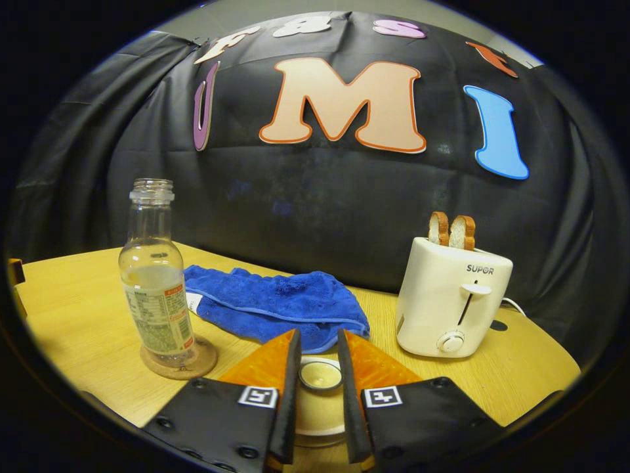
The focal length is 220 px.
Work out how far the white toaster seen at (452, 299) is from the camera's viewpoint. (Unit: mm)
In camera coordinates, the white toaster seen at (452, 299) has a depth of 195 mm.
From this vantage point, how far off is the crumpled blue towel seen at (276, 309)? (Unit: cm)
The crumpled blue towel seen at (276, 309) has a depth from the camera of 28.0 cm.
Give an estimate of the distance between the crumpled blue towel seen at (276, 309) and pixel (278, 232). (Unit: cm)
Going straight from the crumpled blue towel seen at (276, 309) to pixel (278, 232) covers 26.9 cm.
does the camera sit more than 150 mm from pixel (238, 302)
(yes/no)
yes
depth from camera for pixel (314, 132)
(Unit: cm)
The camera sees pixel (314, 132) at a depth of 41.8 cm.
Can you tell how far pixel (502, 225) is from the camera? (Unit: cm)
The distance from the camera to pixel (502, 225) is 33.2 cm.
